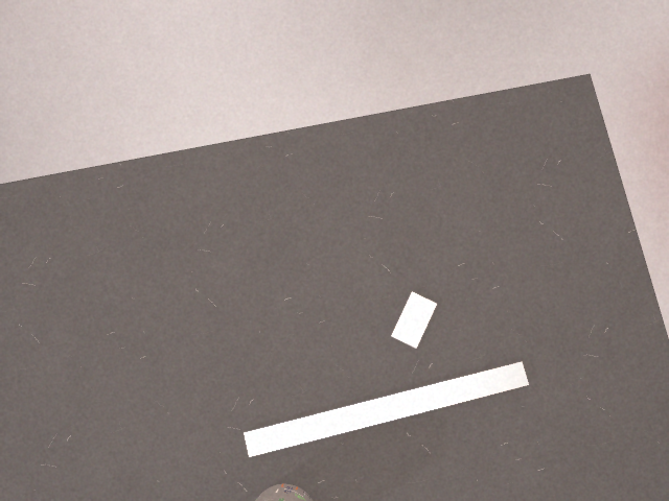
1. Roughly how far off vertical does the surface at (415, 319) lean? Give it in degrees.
90 degrees.
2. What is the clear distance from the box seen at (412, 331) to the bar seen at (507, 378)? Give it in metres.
0.04m.
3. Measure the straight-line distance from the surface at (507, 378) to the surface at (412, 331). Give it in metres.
0.11m.
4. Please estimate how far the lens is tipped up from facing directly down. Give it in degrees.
12 degrees.
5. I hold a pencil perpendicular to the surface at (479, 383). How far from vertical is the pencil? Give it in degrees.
0 degrees.
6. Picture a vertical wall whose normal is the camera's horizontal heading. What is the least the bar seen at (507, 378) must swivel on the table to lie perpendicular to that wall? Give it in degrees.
77 degrees.
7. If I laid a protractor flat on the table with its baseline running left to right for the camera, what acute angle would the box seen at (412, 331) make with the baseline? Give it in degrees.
64 degrees.
